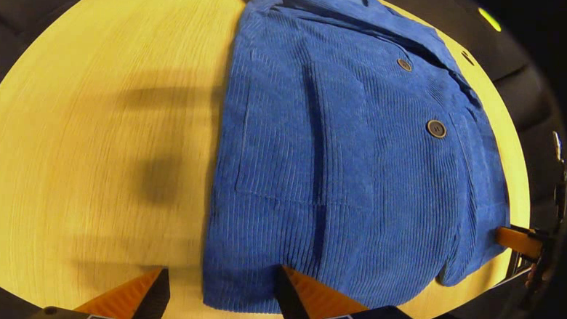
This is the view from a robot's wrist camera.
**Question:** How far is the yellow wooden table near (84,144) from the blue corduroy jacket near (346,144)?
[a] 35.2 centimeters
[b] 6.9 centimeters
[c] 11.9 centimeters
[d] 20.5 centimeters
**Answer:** d

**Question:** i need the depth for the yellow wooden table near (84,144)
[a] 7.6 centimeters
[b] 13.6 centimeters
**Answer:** b

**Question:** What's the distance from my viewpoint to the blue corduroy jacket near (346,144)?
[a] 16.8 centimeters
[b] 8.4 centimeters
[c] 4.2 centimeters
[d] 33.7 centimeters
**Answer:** a

